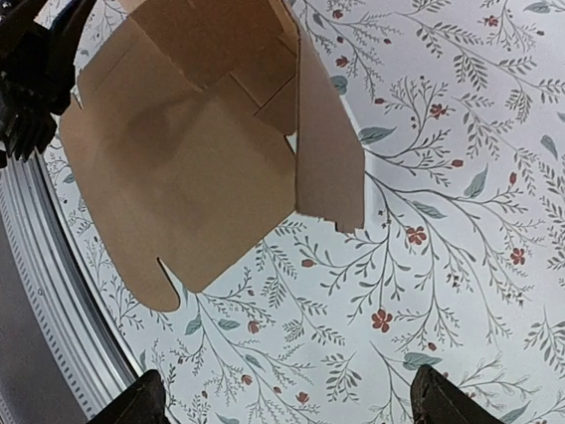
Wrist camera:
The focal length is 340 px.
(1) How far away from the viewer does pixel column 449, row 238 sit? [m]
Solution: 0.250 meters.
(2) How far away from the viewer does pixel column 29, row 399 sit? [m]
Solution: 0.442 meters.
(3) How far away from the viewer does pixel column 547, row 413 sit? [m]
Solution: 0.203 meters.
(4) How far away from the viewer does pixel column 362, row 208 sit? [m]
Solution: 0.267 meters.
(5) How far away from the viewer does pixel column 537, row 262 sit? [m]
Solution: 0.222 meters.
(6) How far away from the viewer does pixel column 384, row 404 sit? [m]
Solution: 0.257 meters.
